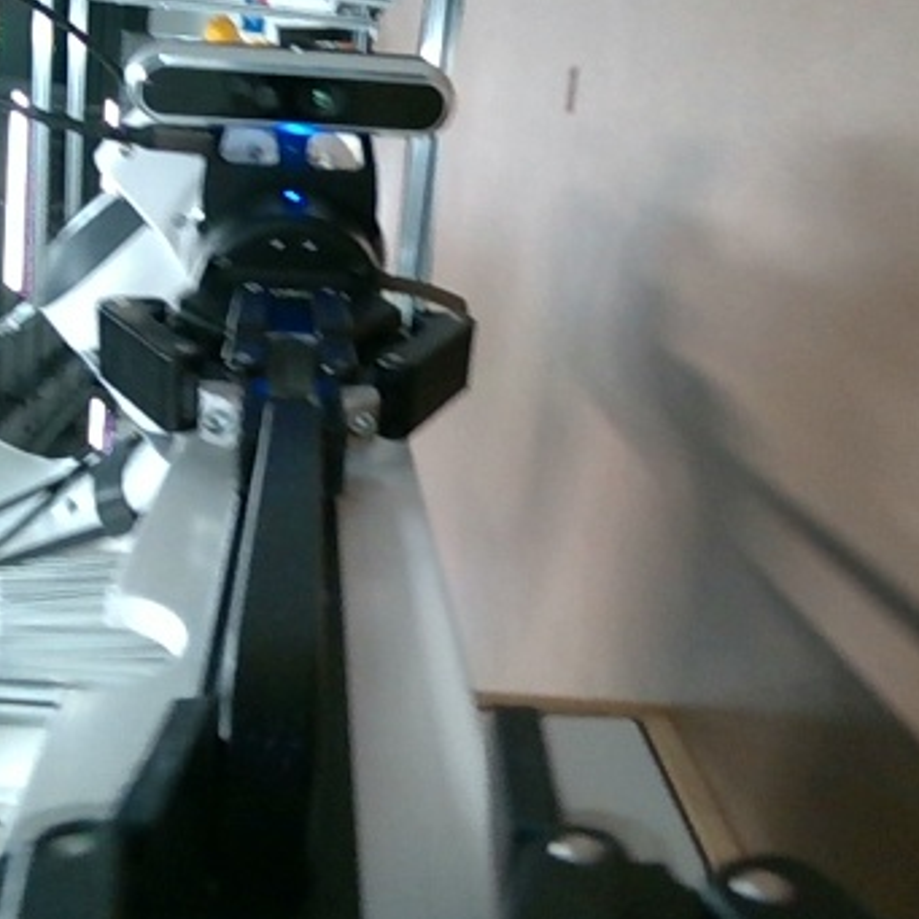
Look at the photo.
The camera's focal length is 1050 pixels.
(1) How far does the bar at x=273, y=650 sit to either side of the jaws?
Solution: left: 1.2 centimeters
